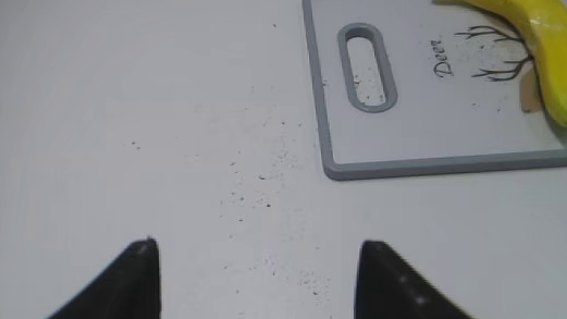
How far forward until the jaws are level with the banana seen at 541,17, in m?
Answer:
0.346 m.
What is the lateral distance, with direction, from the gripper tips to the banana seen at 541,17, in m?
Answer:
Right 0.235 m.
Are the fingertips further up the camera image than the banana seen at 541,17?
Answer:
No.
